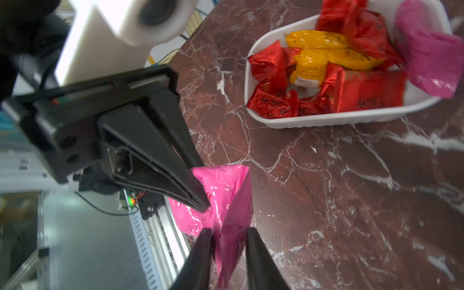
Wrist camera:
Input: After mirroring the image left-to-right, which would appear higher, the crinkled pink foil sachet at column 226, row 185 or the white wrist-camera housing?
Output: The white wrist-camera housing.
Input: Gripper's trailing side when heading for the white wrist-camera housing, camera view: left or right?
Output: Right.
Input: If the photo were cut vertically halfway between the white wrist-camera housing and the crinkled pink foil sachet at column 226, row 185, would the white wrist-camera housing be on the left or right piece?
Output: Left.
